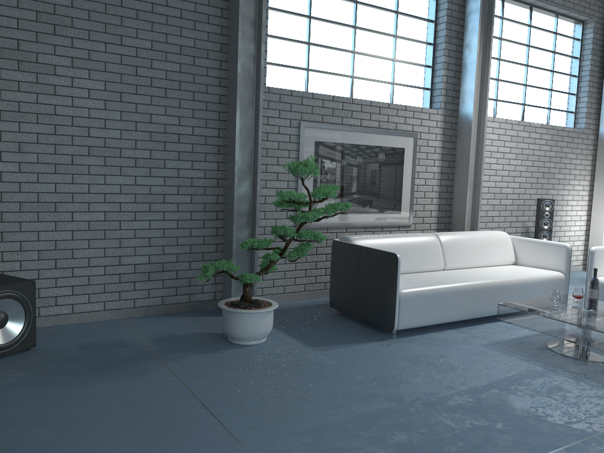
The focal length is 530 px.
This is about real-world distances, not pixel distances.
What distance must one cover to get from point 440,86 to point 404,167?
3.44 feet

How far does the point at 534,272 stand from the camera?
200 inches

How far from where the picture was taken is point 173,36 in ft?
14.2

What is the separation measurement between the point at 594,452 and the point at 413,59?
4.52 meters

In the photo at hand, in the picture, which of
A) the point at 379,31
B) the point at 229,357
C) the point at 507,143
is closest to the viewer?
the point at 229,357

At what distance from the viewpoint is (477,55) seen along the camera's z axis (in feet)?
18.8

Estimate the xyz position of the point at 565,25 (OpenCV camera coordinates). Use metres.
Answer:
(3.59, -2.74, 7.26)

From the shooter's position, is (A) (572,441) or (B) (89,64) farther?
(B) (89,64)

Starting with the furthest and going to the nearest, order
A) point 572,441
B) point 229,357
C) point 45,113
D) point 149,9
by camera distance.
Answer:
point 149,9 → point 45,113 → point 229,357 → point 572,441

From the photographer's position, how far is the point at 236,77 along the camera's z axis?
4349 millimetres

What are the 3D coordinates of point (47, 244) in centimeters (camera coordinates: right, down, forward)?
(-191, 13, 399)

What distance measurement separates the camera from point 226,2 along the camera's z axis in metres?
4.53

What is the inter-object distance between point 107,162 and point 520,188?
508 centimetres

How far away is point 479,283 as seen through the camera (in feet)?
14.8

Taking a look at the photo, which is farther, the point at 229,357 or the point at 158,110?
the point at 158,110

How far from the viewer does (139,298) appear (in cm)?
440

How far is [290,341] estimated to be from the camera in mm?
3913

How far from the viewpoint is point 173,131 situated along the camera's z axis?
4.40 metres

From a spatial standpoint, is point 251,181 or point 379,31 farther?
point 379,31

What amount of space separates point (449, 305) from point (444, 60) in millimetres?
2960

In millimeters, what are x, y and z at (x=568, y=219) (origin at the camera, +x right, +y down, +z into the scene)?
(3728, -96, 7437)

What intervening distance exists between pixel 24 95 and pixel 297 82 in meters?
2.42

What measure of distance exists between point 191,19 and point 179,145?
3.39 feet
